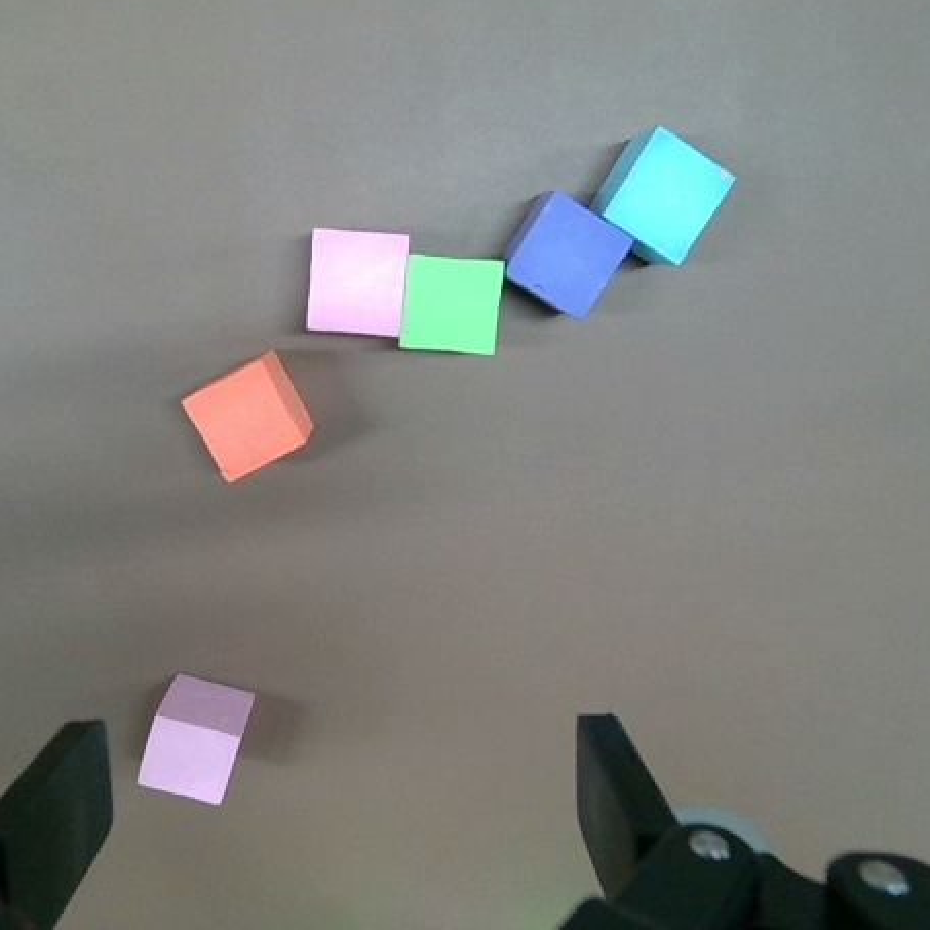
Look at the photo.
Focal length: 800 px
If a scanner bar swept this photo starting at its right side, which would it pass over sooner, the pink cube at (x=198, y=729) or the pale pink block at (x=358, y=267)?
the pale pink block
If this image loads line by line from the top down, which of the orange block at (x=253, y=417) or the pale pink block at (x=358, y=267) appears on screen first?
the pale pink block
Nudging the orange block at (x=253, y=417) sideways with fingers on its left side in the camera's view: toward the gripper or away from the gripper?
toward the gripper
